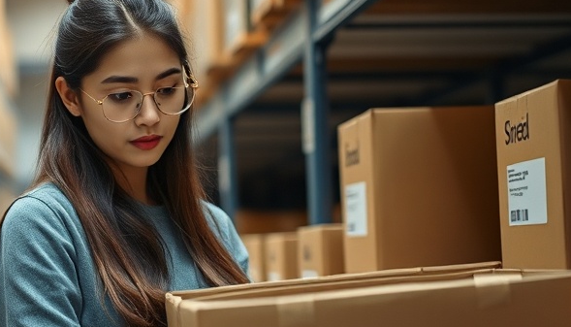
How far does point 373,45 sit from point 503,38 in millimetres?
506

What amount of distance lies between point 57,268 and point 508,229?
2.82 ft

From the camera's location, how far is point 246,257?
209 cm

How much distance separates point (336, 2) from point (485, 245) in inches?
39.6

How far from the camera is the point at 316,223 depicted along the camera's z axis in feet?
10.7

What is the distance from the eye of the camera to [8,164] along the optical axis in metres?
12.7

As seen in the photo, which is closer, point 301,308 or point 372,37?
point 301,308

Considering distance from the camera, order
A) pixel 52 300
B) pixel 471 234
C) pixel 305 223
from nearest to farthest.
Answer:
pixel 52 300 < pixel 471 234 < pixel 305 223

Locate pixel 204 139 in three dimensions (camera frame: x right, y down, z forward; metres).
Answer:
(-0.61, -0.18, 6.71)

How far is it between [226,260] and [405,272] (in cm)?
46

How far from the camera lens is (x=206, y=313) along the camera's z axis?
1.19 metres

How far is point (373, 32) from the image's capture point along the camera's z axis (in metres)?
3.44

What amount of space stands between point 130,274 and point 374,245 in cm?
72

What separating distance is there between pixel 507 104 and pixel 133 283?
78cm

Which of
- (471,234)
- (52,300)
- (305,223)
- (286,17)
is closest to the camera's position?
(52,300)

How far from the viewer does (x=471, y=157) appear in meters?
2.17

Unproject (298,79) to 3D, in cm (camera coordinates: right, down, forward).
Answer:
(6, -40, 430)

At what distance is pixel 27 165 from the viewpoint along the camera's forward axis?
49.3ft

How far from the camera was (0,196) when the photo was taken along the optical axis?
1271 centimetres

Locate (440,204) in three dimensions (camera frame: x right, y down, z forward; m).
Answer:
(0.37, 0.10, 2.15)

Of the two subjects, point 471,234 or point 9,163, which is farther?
point 9,163

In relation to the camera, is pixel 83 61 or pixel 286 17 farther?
pixel 286 17

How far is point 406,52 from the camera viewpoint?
151 inches
